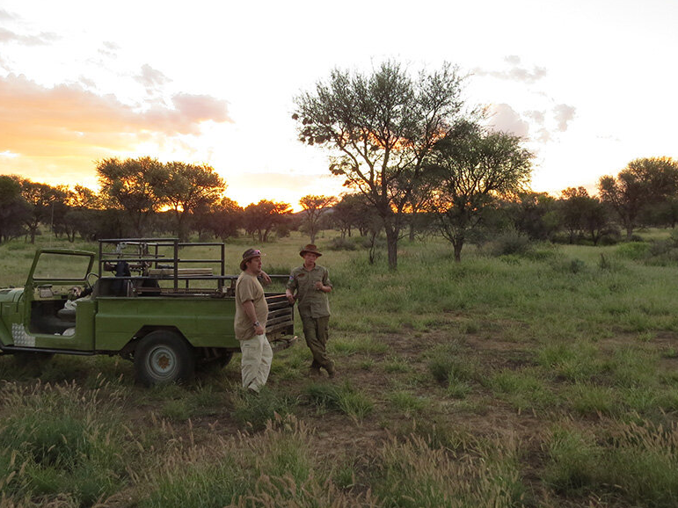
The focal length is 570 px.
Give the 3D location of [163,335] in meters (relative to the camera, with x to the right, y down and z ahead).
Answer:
(-2.31, 1.07, 7.49)

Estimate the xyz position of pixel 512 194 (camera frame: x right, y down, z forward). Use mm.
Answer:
(8187, -2822, 27517)

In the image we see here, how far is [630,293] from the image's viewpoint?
15792mm

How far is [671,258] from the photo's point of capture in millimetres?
26150

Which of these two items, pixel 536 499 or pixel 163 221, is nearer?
pixel 536 499

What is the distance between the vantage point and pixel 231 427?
612 centimetres

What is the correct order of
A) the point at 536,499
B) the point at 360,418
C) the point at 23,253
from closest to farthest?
1. the point at 536,499
2. the point at 360,418
3. the point at 23,253

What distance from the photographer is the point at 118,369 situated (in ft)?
27.9

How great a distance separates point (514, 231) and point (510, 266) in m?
7.37

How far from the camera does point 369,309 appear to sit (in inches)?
589

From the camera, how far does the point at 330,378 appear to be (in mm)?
8380

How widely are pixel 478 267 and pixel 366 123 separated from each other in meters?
6.97

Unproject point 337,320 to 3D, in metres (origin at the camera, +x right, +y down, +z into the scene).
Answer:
(-0.05, 1.51, 13.16)

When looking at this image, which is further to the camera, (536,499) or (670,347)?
(670,347)

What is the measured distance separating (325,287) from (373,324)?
5.05 metres

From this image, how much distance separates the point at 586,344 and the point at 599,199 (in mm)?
48240

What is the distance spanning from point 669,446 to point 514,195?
24.1 metres

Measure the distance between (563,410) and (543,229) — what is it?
46534 millimetres

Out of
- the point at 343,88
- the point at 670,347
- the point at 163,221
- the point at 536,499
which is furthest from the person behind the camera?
the point at 163,221

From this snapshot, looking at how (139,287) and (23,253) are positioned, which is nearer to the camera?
(139,287)

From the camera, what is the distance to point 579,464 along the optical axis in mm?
4734

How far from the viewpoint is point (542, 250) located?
2838cm

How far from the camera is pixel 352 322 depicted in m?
13.0
